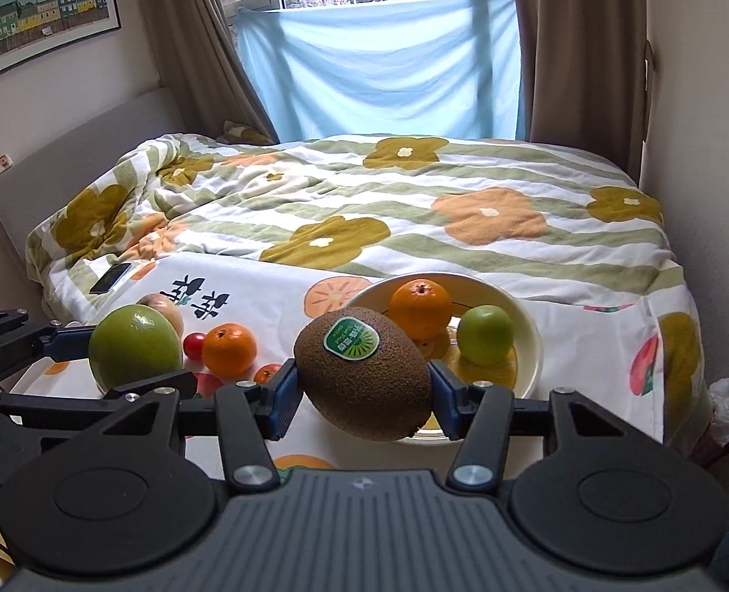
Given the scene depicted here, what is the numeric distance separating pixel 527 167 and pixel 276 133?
1.28 meters

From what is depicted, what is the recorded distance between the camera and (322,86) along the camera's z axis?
1533 millimetres

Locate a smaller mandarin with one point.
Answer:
(269, 372)

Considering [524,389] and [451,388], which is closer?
[451,388]

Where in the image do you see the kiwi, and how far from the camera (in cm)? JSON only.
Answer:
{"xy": [362, 374], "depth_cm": 12.1}

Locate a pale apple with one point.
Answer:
(163, 309)

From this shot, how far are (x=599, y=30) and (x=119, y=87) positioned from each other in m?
2.04

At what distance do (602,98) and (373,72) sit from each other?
971 millimetres

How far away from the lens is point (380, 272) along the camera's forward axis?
29.06 inches

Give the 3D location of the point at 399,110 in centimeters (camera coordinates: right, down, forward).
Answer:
(15.8, -82.1, 151.2)

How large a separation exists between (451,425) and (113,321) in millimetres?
160

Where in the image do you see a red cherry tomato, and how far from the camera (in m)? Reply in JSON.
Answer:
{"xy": [194, 345], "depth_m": 0.379}

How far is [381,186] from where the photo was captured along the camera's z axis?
1.05 meters

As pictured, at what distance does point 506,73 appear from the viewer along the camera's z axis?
126.9 centimetres

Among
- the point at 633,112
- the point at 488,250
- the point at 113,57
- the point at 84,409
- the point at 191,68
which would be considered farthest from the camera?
the point at 191,68

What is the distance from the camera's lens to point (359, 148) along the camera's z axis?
4.228ft

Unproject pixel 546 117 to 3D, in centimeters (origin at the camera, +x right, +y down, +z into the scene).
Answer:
(70.1, -67.5, 119.1)

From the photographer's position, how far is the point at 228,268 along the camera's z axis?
0.52 meters

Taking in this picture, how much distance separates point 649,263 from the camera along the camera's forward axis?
1.997ft

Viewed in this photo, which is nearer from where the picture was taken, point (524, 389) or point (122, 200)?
point (524, 389)

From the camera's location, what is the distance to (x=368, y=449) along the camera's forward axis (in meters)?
0.29
